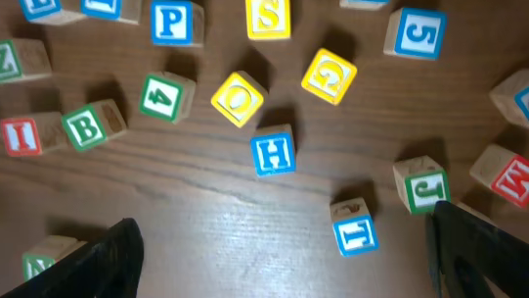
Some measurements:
Input: If I'm the end effector, what's the offset to the block at 331,73 from my fingertips?
(a) 3.8 cm left; 0.9 cm up; 14.4 cm forward
(b) 3.8 cm right; 0.9 cm up; 14.4 cm forward
Output: b
Input: If I'm the end effector, what's the offset to the yellow cube at 269,22 from my fingertips?
(a) 0.5 cm left; 4.2 cm up; 15.6 cm forward
(b) 0.5 cm left; 4.2 cm down; 15.6 cm forward
Output: a
